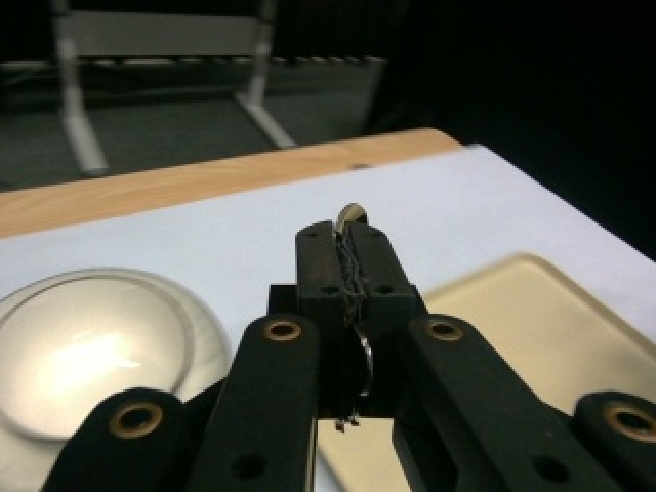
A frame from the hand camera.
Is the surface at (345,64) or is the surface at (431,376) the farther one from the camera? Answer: surface at (345,64)
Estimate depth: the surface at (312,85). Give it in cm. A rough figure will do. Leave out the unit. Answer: 237
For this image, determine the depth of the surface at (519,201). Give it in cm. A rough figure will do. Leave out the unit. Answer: 67
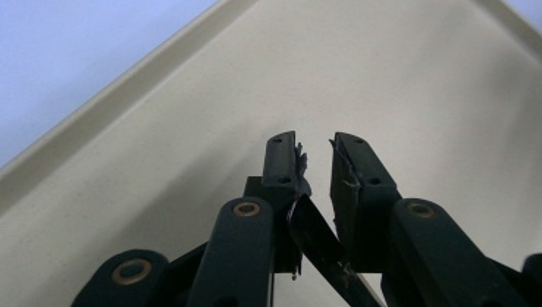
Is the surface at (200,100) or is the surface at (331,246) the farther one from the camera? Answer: surface at (200,100)
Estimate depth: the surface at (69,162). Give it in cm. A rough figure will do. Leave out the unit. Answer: 12
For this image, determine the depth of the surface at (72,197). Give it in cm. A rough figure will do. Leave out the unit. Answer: 12
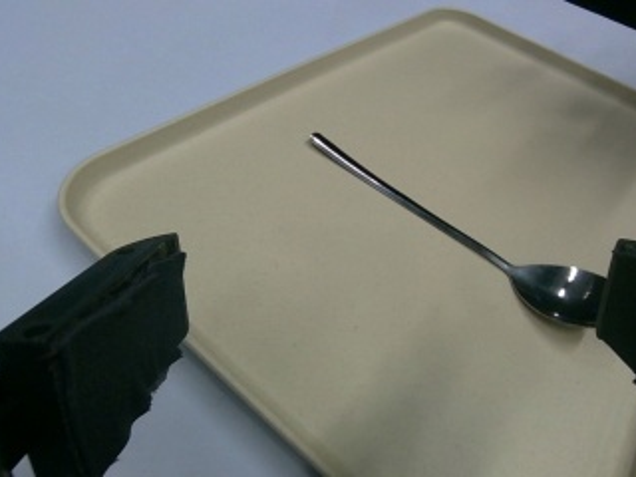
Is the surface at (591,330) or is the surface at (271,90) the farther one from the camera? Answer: surface at (271,90)
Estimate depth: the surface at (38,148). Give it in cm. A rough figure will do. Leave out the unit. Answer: 23
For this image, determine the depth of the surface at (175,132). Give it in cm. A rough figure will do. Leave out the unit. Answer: 24
